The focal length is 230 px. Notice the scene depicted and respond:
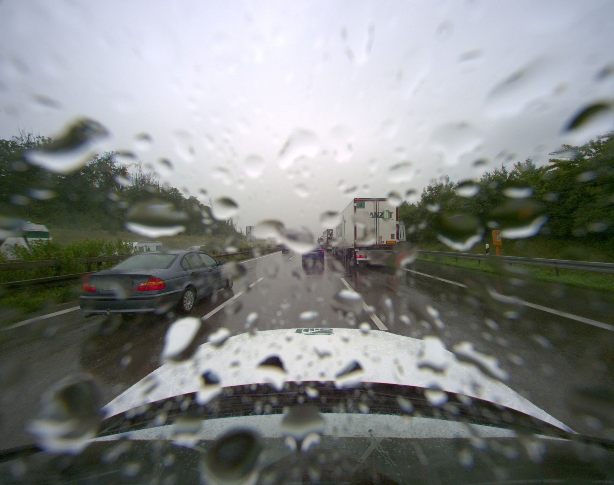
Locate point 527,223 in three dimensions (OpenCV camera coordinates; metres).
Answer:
(12.52, -1.01, 13.33)

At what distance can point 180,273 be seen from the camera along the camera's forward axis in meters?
4.78

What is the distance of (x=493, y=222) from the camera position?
16395mm

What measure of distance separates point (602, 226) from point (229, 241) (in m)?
31.1

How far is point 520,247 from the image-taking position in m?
14.8

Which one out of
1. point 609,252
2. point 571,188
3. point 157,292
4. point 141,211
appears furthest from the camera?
point 141,211

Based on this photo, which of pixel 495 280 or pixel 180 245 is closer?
pixel 495 280

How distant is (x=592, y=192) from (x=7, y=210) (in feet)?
273

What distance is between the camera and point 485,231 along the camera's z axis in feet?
60.2

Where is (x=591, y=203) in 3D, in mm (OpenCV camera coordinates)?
(13224, -1735, 10832)

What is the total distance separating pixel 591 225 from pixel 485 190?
8.35 m

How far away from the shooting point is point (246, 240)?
31.0m

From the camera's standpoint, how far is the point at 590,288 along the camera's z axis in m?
7.24

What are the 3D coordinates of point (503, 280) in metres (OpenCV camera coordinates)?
(9.20, 1.83, 10.98)

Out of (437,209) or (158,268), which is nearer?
(158,268)

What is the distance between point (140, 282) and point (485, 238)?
21.7 m

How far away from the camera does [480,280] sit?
1270cm

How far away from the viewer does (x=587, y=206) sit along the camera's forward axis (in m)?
11.0

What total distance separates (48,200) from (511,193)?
94215mm

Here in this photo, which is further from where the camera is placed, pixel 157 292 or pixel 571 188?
pixel 571 188

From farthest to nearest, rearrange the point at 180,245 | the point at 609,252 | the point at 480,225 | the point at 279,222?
the point at 180,245 > the point at 279,222 > the point at 480,225 > the point at 609,252

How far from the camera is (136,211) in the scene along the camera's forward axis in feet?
209

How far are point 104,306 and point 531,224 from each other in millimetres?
19399
